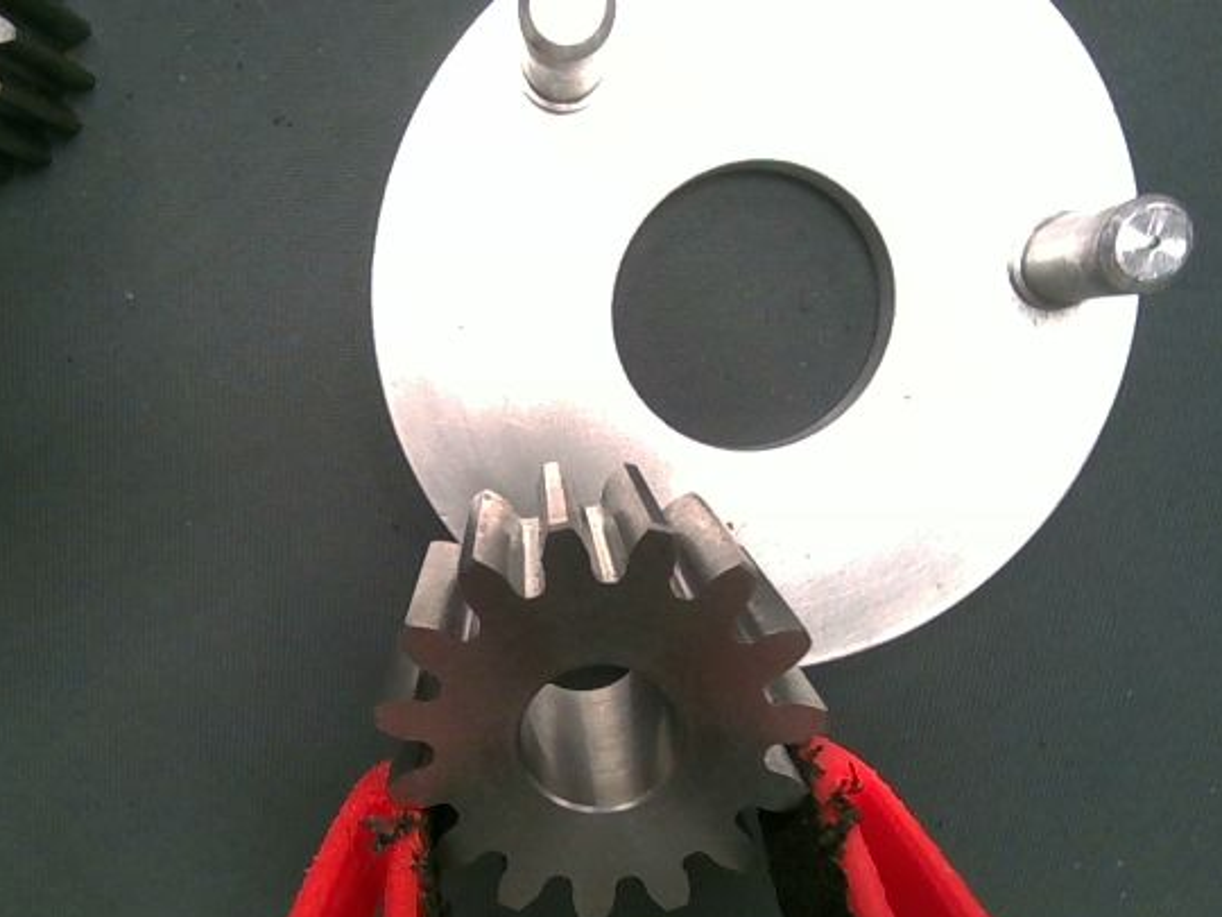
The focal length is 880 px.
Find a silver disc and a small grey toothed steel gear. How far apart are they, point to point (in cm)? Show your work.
Silver disc: pixel (960, 123), depth ≈ 14.4 cm
Small grey toothed steel gear: pixel (589, 780), depth ≈ 8.7 cm
Offset in the image plane ≈ 11.5 cm
Depth offset = 14.4 - 8.7 = 5.7 cm
Distance = √(offset in the image plane² + depth offset²) = √(11.5² + 5.7²) = 12.8 cm
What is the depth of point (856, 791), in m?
0.080
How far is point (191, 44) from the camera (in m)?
0.151
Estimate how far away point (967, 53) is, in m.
0.142
